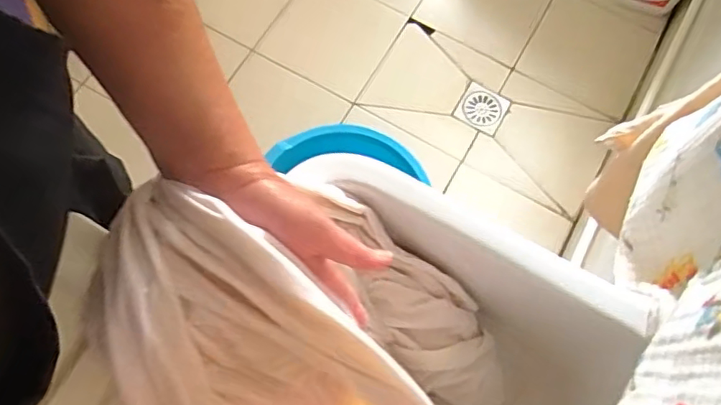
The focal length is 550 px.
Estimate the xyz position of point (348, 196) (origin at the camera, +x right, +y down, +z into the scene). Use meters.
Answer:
(-0.010, -0.005, 0.489)

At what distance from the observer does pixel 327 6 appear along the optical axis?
1500 millimetres

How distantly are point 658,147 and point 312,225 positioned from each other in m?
0.421

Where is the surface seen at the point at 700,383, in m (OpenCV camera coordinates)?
(0.200, 0.107, 0.327)

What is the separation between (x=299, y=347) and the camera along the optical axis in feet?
1.209

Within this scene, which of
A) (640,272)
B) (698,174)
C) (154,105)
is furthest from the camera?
(640,272)

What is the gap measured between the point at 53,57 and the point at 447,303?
40.1cm

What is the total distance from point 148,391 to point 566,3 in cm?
146.8

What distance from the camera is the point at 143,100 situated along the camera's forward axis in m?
0.331

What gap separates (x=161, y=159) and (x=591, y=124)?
122.3 cm

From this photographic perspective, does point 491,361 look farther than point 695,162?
Yes

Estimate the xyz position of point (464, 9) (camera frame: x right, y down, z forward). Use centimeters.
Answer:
(27.5, -51.2, 147.3)

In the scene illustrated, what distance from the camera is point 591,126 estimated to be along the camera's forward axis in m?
1.352

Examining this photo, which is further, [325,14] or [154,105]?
[325,14]

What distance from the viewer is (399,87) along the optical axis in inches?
56.65

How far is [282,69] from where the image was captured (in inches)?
55.30

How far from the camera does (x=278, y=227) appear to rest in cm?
35.5

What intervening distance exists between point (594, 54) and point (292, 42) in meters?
0.796

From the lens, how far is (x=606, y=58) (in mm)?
1416

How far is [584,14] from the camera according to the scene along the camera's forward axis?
147.3cm

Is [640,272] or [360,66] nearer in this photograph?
[640,272]

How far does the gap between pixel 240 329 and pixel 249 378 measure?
0.046 meters

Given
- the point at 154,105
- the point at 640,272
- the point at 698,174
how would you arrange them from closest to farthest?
the point at 154,105 → the point at 698,174 → the point at 640,272
